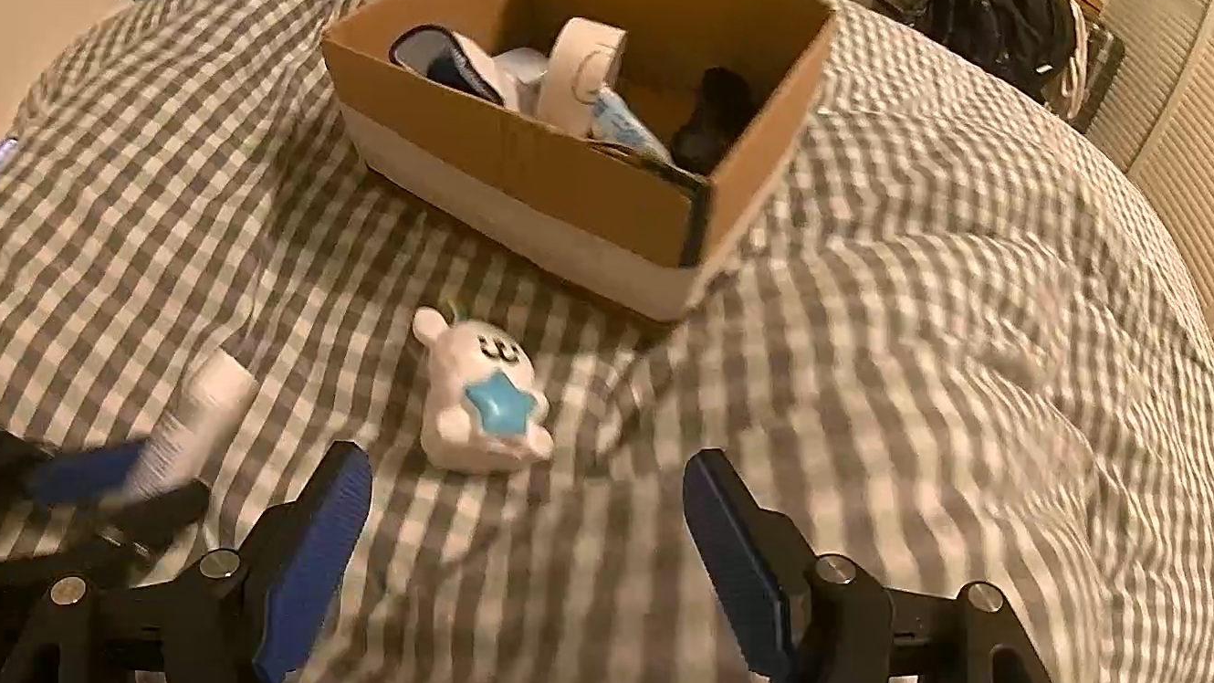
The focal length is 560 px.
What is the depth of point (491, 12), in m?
0.35
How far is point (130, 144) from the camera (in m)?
0.25
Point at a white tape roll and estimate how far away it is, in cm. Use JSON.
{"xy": [580, 73], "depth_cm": 27.3}
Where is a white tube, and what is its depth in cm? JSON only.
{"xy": [197, 425], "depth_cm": 16.5}
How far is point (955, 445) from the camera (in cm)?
14.1
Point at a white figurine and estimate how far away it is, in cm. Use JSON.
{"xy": [480, 393], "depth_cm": 20.8}
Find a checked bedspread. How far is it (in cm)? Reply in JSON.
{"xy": [941, 388], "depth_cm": 16.3}
